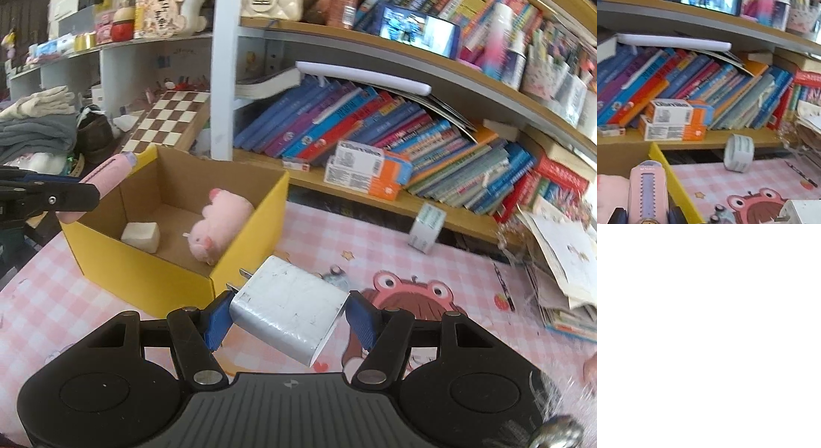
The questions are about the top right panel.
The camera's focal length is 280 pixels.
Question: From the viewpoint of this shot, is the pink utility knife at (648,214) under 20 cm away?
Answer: Yes

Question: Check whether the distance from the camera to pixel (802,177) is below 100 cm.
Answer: Yes

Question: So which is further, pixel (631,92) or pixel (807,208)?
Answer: Pixel (631,92)

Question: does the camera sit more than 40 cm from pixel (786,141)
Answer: Yes

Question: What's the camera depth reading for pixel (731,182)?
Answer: Approximately 58.2 cm

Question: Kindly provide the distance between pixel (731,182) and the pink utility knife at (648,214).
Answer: Approximately 48.1 cm

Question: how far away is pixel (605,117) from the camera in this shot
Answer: Approximately 56.5 cm

